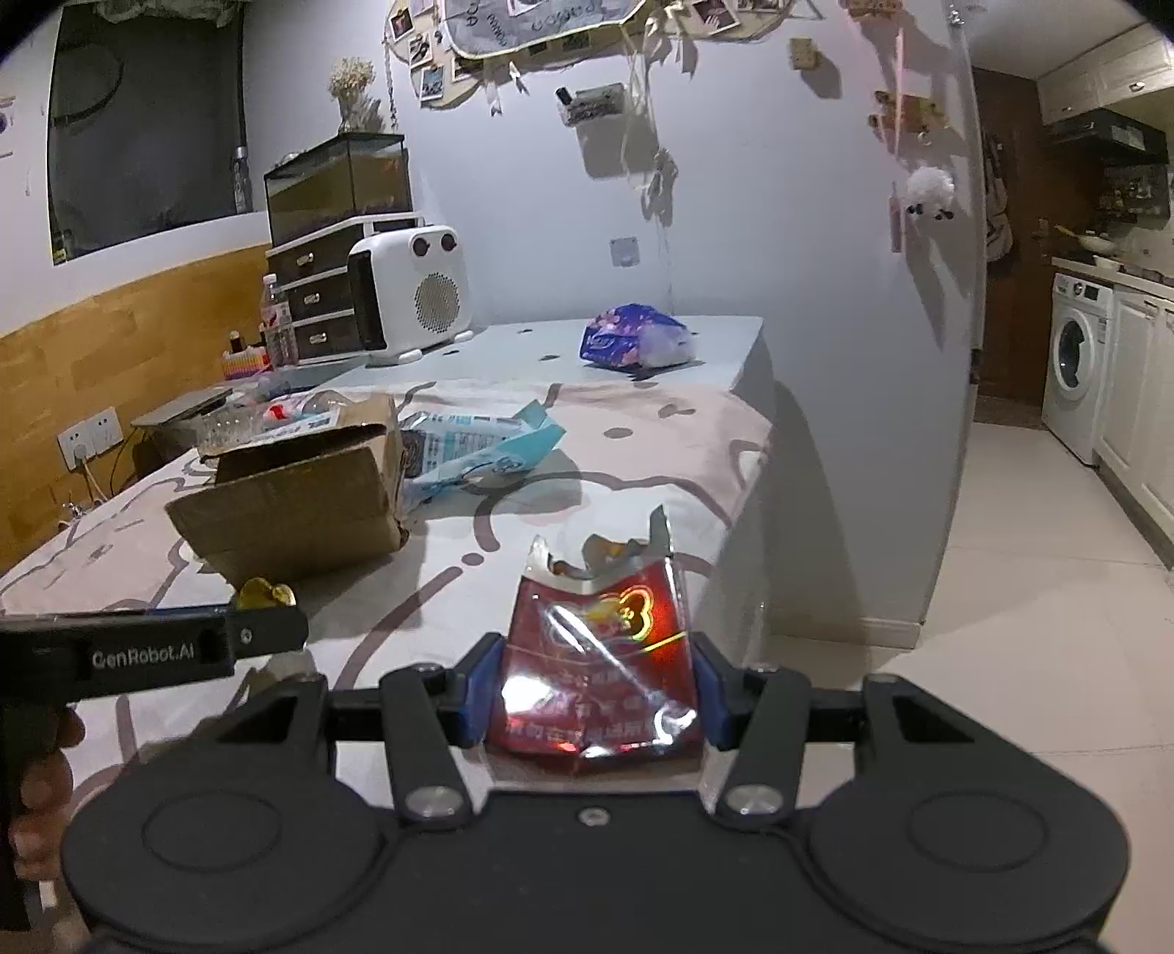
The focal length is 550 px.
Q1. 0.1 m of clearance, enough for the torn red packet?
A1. yep

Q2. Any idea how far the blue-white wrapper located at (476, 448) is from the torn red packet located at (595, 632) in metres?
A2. 0.255 m

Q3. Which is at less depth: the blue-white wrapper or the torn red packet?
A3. the torn red packet

